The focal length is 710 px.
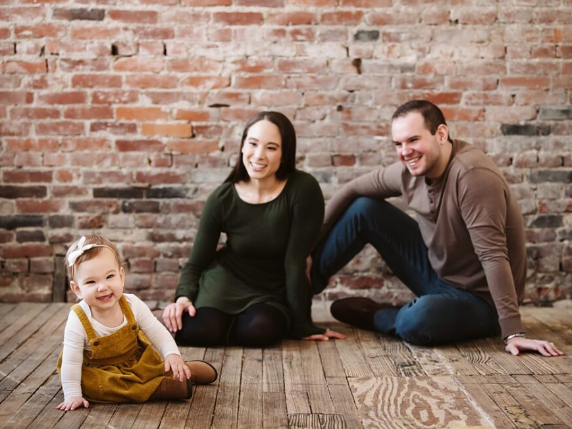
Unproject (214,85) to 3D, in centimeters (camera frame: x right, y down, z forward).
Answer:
(-35, -63, 347)

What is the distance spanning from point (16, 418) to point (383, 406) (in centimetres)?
105

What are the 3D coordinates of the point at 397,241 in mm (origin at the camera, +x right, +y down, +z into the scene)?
(488, 116, 3104)

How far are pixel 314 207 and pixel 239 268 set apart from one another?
1.34 ft

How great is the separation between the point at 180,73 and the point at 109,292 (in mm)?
1653

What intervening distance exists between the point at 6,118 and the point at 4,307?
3.01ft

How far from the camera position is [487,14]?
3.45 meters

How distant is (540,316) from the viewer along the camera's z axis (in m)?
3.34

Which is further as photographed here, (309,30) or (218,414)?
(309,30)

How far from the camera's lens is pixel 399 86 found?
348 centimetres

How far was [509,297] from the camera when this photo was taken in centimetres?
265

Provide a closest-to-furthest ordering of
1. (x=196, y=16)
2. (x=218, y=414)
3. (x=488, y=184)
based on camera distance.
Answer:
(x=218, y=414), (x=488, y=184), (x=196, y=16)

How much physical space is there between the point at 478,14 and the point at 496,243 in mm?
1335

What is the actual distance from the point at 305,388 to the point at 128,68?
6.26 feet

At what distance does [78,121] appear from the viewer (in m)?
3.49

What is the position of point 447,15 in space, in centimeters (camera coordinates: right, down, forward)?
(78, -97, 345)

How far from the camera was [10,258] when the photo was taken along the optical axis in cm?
355

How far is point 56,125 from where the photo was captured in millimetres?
3493

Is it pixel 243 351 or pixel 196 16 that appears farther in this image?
pixel 196 16

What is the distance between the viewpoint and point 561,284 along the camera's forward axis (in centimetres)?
358

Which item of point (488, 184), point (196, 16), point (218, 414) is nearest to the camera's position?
point (218, 414)

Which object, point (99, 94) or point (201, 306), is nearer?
point (201, 306)

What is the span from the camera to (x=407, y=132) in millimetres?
2759
